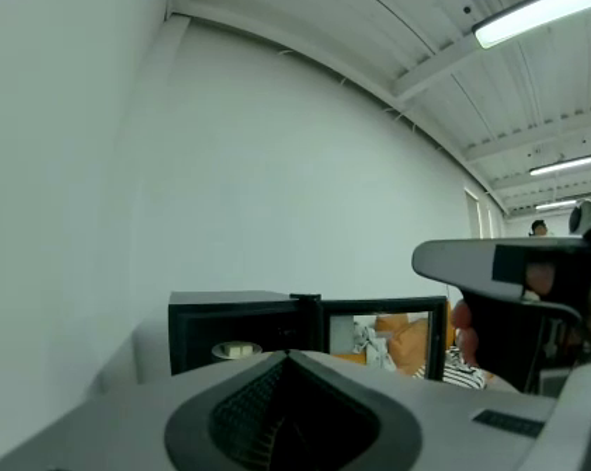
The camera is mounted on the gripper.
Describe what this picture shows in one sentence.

A wide-angle view from a gripper shows a black box-like appliance with its door open and a dish inside, set against a plain white wall in a room with a white beamed ceiling and strip lights.

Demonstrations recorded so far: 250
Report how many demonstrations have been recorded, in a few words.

250 demonstrations

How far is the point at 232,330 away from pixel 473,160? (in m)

About 3.80 m.

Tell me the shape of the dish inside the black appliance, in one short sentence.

The dish is round.

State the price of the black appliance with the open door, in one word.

Unknown

